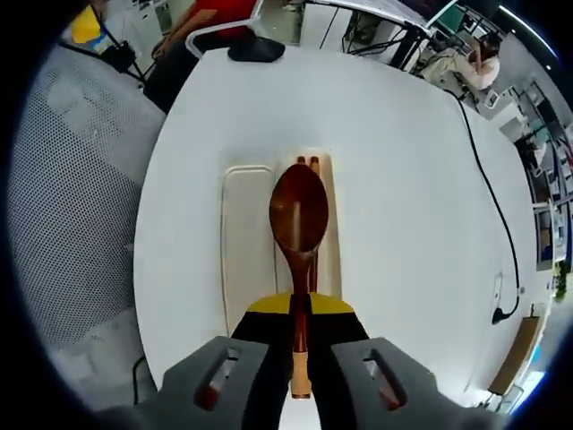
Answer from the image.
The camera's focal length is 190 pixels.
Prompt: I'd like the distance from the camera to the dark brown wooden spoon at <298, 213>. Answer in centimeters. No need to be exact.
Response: Roughly 12 cm from the viewpoint.

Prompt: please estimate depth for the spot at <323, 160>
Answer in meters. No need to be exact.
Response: It's about 0.18 m away.

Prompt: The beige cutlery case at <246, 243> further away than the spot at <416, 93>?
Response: No.

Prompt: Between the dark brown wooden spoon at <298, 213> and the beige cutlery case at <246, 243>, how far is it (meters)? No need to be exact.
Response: Straight line: 0.07 m.

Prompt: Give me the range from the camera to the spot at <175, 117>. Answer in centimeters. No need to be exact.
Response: Depth: 20 cm.

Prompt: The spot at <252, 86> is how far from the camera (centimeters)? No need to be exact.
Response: Its depth is about 22 cm.

